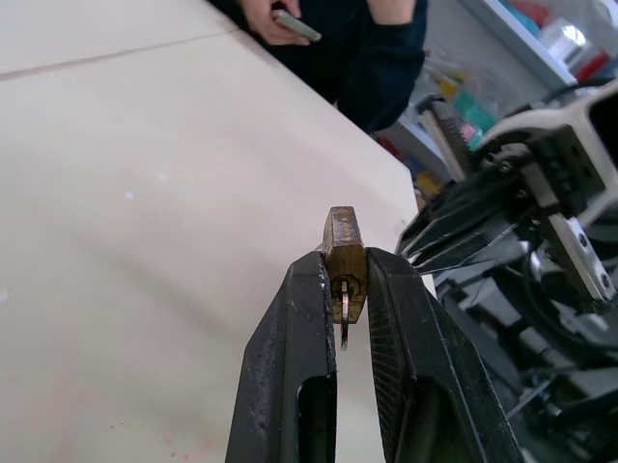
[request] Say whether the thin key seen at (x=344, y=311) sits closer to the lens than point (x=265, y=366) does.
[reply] no
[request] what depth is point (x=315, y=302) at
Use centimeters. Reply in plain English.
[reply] 7.4 centimeters from the camera.
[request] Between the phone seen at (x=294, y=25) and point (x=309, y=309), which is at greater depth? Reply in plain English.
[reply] Probably the phone seen at (x=294, y=25).
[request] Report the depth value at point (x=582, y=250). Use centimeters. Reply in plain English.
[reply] Estimated at 15.5 centimeters.
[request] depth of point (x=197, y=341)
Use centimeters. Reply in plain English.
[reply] Point (x=197, y=341) sits about 17.6 centimeters away.
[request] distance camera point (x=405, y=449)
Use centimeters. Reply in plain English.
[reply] That's 6.3 centimeters.
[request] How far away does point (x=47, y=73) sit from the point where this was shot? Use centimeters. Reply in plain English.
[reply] 23.0 centimeters, roughly.
